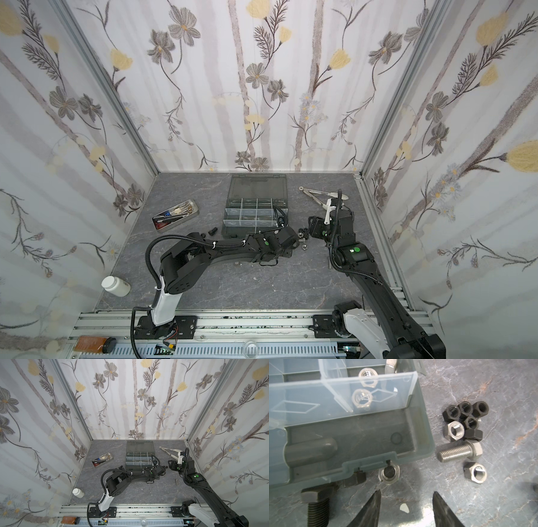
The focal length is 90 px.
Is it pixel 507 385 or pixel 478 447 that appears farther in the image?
pixel 507 385

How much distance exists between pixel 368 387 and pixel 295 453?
10.9cm

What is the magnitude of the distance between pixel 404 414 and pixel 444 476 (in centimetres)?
9.6

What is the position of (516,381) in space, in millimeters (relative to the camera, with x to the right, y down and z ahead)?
(205, -106, 174)

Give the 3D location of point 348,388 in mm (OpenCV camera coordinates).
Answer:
(-47, -41, 77)

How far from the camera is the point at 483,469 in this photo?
123mm

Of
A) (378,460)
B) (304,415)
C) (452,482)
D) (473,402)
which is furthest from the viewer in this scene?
(473,402)

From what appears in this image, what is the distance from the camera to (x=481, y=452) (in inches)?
4.48

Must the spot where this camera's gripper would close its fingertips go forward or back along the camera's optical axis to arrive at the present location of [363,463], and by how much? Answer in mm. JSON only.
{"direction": "back", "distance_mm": 23}

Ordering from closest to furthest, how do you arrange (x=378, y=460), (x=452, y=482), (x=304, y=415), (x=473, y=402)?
(x=378, y=460) < (x=304, y=415) < (x=452, y=482) < (x=473, y=402)

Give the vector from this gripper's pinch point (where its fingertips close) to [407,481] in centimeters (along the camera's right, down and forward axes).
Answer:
(0.2, -0.4, 2.5)

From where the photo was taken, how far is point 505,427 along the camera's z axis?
15.4 cm

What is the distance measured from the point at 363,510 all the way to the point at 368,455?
61 millimetres

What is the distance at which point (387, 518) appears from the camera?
0.358ft

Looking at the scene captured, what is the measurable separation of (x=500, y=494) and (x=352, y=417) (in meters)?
0.228

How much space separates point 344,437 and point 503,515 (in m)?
0.234

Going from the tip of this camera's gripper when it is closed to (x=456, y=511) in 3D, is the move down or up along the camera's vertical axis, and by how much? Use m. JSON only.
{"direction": "down", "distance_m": 0.034}

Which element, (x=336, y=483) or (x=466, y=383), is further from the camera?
(x=466, y=383)

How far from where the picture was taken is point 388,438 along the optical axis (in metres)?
0.123

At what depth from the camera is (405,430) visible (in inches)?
5.01

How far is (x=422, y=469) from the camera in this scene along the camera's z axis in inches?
4.87

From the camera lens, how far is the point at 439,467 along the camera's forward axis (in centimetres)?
12.8

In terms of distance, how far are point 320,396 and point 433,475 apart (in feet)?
0.457

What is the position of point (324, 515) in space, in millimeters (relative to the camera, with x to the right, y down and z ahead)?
(-81, 67, 93)

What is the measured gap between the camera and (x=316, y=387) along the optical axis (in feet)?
0.226

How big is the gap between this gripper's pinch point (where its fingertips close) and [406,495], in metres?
0.024

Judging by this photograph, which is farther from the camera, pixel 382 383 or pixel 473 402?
pixel 473 402
